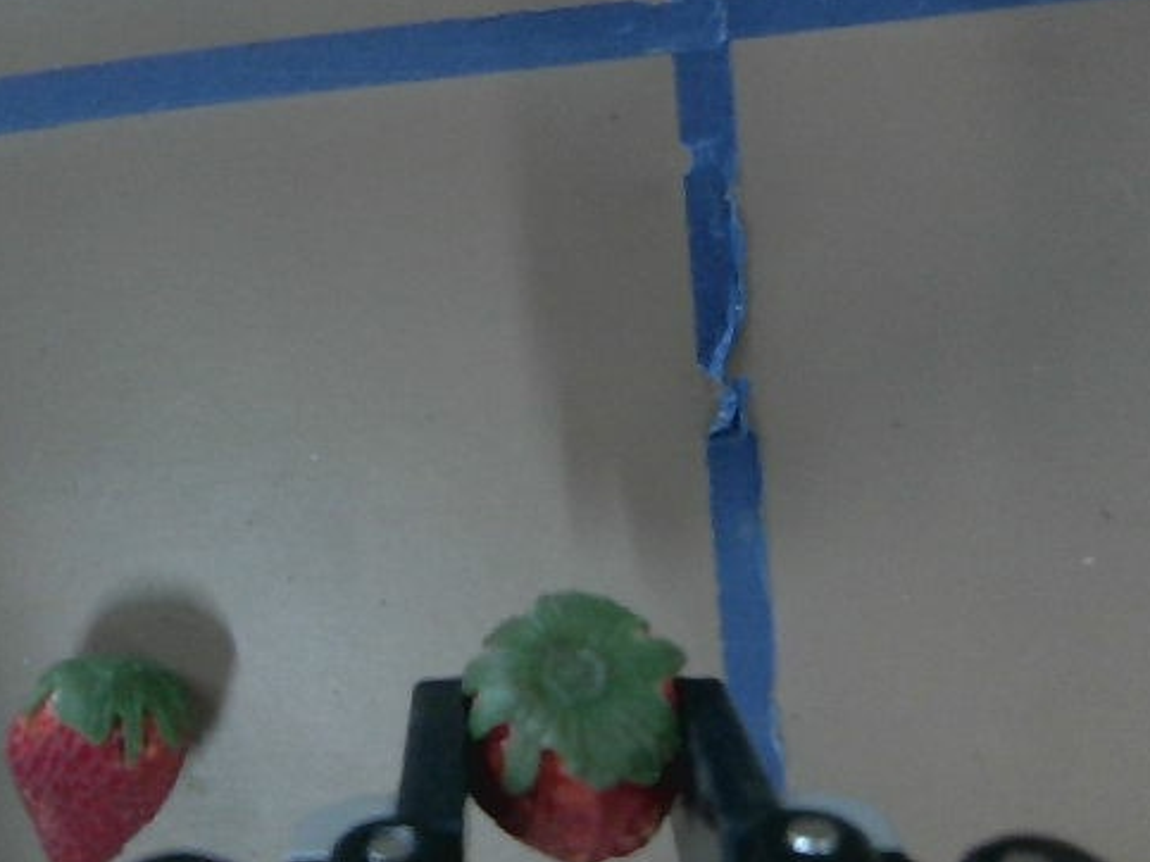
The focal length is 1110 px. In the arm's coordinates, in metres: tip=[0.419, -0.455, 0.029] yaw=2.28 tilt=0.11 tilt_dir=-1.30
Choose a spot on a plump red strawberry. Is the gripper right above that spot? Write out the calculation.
Plump red strawberry: pixel (96, 741)
Going straight down, the gripper lands at: (568, 749)
Offset right in the image ≈ -0.080 m
Offset up in the image ≈ -0.008 m
Image right, in the arm's axes = (cos(yaw), sin(yaw)) = (cos(2.28), sin(2.28)) = (-0.651, 0.759)
Image up, in the arm's axes = (-sin(yaw), cos(yaw)) = (-0.759, -0.651)
Move = offset right × image right + offset up × image up = -0.080 × (-0.651, 0.759) + (-0.008) × (-0.759, -0.651) = (0.058, -0.056) m
New position = tip + move = (0.419, -0.455) + (0.058, -0.056) = (0.477, -0.511) m
Distance to move = √(0.058² + (-0.056)²) = 0.081 m
Lined up (within 0.02 m)? 0.081 ≥ 0.02, so no
